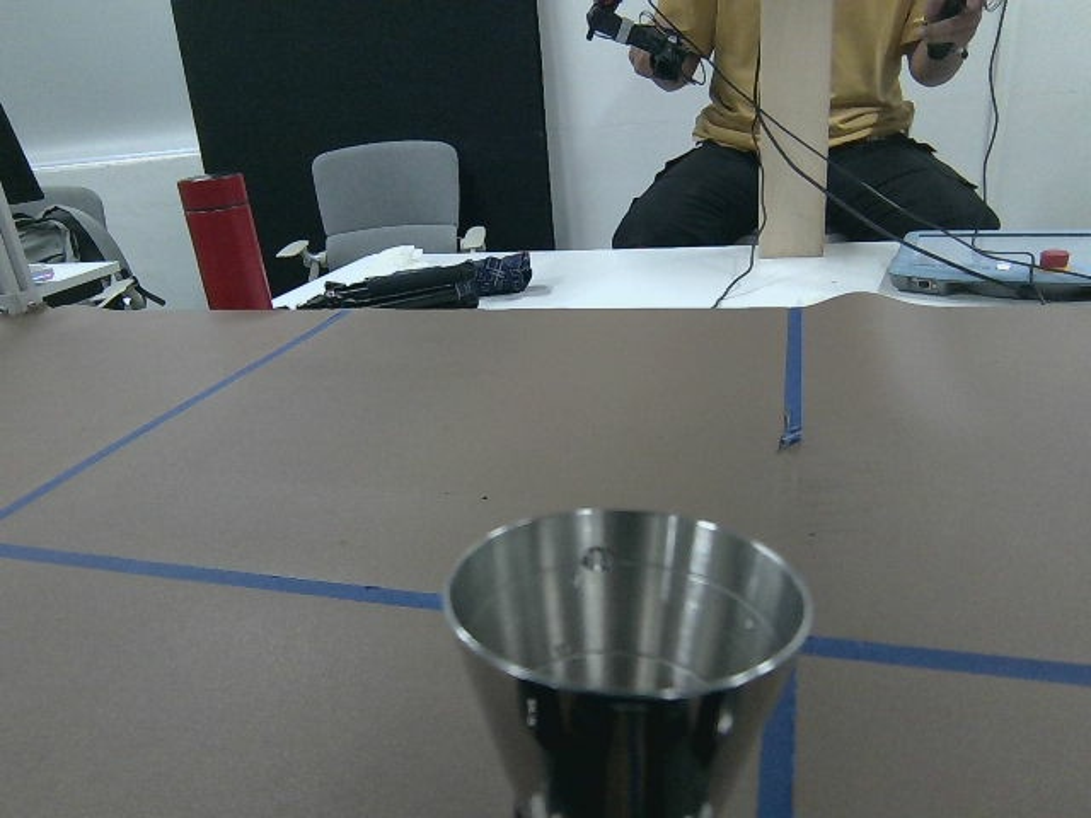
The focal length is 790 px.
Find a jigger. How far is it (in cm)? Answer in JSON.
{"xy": [628, 655], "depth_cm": 22.7}
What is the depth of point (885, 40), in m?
1.45
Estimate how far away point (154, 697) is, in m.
0.28
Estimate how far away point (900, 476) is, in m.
0.38
